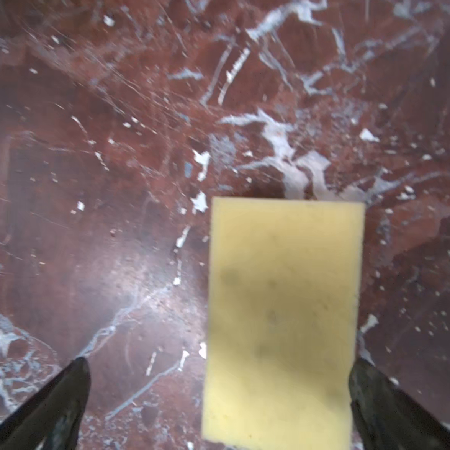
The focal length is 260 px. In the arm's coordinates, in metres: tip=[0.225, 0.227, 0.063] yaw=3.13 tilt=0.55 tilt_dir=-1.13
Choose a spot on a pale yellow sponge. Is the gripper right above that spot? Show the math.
Pale yellow sponge: at (282, 316)
Where the gripper would land: (231, 331)
Offset right in the picture ≈ 0.024 m
Offset up in the picture ≈ 0.008 m
Picture right, in the arm's axes = (cos(yaw), sin(yaw)) = (cos(3.13), sin(3.13)) = (-1.000, 0.012)
Picture up, in the arm's axes = (-sin(yaw), cos(yaw)) = (-0.012, -1.000)
Move = offset right × picture right + offset up × picture up = 0.024 × (-1.000, 0.012) + 0.008 × (-0.012, -1.000) = (-0.024, -0.008) m
New position = tip + move = (0.225, 0.227) + (-0.024, -0.008) = (0.201, 0.219) m
Distance to move = √((-0.024)² + (-0.008)²) = 0.025 m
Lined up (within 0.02 m)? 0.025 ≥ 0.02, so no
